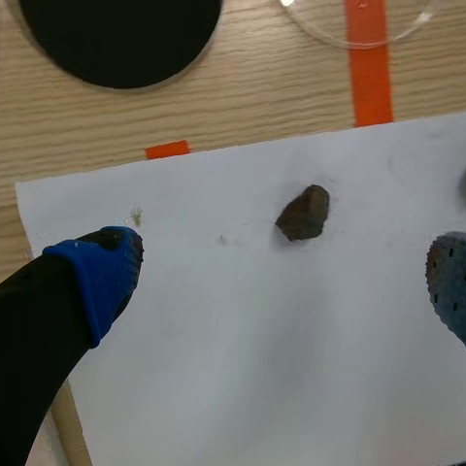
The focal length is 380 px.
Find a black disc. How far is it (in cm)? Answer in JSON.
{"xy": [121, 29], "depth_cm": 16.5}
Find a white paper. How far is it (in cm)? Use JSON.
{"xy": [267, 369], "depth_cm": 21.3}
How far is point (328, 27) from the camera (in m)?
0.18
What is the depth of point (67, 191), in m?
0.18
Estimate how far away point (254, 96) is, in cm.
18.1
